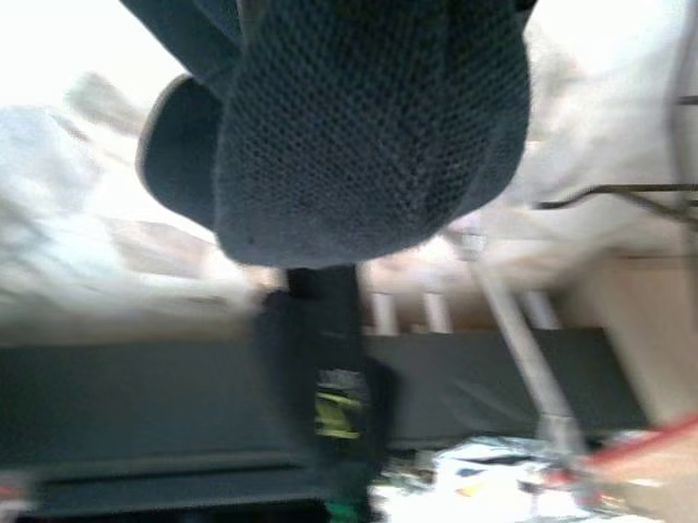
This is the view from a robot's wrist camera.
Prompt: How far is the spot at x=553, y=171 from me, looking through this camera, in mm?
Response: 1150 millimetres.

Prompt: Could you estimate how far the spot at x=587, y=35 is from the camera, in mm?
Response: 852 millimetres.

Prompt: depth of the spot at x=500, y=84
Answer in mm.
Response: 69 millimetres.

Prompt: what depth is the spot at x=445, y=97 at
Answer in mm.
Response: 68 millimetres.

